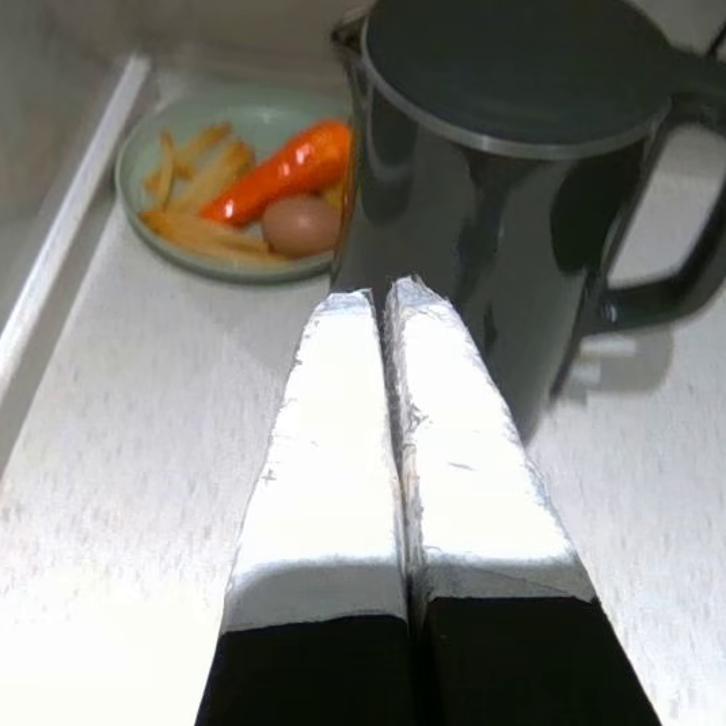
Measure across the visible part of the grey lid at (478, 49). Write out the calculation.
Physical size ≈ 12.9 cm
Edges: (365, 21), (669, 97)
Apparent size = sqrt((669 - 365)^2 + (97 - 21)^2) = 313 px
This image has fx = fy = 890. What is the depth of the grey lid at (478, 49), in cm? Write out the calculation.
Distance = focal length * physical size / apparent size = 890 * 12.9 / 313 = 36.7 cm
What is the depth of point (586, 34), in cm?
37.8
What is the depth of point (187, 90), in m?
0.693
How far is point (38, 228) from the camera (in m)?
0.546
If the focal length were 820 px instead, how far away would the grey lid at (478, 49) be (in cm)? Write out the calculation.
Distance = focal length * physical size / apparent size = 820 * 12.9 / 313 = 33.8 cm
